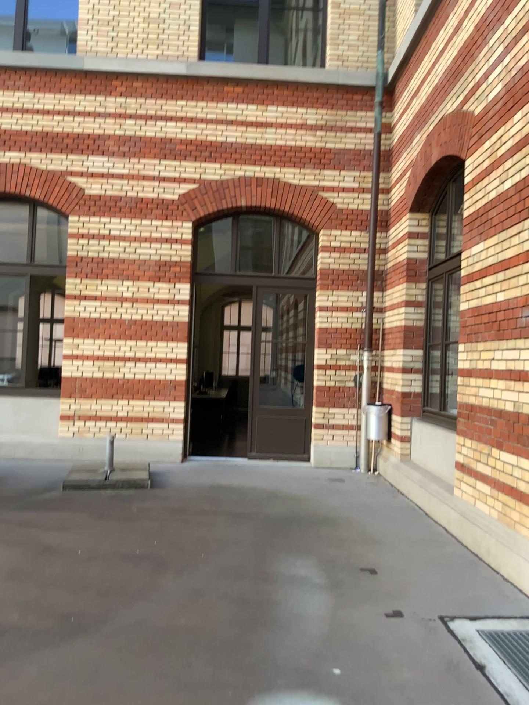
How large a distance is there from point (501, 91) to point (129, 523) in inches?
172

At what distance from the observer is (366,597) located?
11.2 feet

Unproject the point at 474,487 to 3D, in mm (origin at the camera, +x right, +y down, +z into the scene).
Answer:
(1615, 1063, 4535)

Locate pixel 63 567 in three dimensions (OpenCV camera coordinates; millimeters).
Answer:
(-1299, 1393, 3756)

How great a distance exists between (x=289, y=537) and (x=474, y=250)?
2684mm

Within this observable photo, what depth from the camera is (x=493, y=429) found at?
4.23 metres

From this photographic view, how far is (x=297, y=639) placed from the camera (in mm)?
2908

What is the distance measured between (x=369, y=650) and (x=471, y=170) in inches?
142

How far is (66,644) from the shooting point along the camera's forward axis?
2.79 metres

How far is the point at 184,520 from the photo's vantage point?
4.88m

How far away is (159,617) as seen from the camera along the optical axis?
3.12m

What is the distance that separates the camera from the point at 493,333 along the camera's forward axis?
4.31 meters

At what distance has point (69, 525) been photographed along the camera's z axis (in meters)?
4.59

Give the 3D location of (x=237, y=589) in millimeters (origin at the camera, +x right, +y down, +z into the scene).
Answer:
(-172, 1432, 3504)

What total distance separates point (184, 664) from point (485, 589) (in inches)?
75.1

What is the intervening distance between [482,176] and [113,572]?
390cm

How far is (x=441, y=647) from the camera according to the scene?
9.28ft
